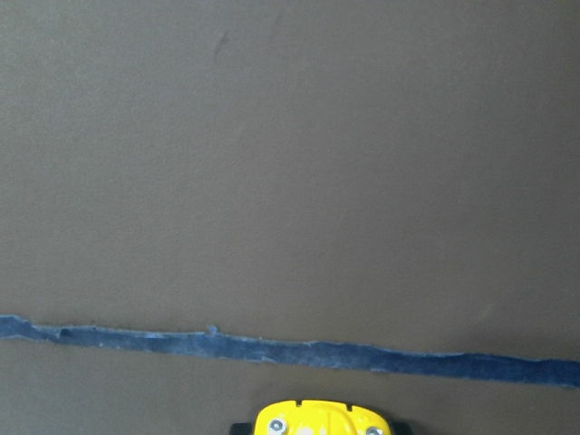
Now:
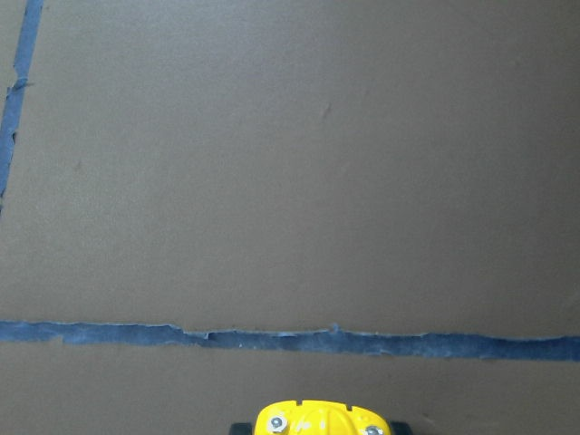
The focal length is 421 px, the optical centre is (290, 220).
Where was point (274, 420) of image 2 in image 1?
moved
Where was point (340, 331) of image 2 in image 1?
[218, 334]
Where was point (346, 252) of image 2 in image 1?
[233, 242]
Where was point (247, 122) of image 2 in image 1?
[110, 49]
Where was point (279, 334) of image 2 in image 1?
[147, 335]
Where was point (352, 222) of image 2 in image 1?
[243, 205]
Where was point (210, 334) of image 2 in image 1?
[64, 331]
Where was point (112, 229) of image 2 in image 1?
out of view
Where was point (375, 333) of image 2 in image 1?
[259, 339]
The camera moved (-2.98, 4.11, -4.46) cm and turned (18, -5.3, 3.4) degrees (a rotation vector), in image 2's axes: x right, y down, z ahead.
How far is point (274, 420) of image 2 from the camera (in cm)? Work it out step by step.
Match in image 1: it moved, so can't triangulate
Depth by eye ≈ 13.9 cm
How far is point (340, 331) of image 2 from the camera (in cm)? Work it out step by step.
Match in image 1: (218, 334)
Lens distortion: small
Without the rotation = (218, 334) rotated by (-18, 5.3, -3.4) degrees = (262, 496)
Shift in y = 496 − 331 = 165 px
Pixels from centre = 496 − 220 = 276 px
Depth = (focal length × move down − pixels from centre × move ahead) ÷ shift = (421 × 4.11 − 276 × (-4.46)) ÷ 165 = (1730.31 − (-1230.96)) ÷ 165 = 2961.27 ÷ 165 = 17.9 cm
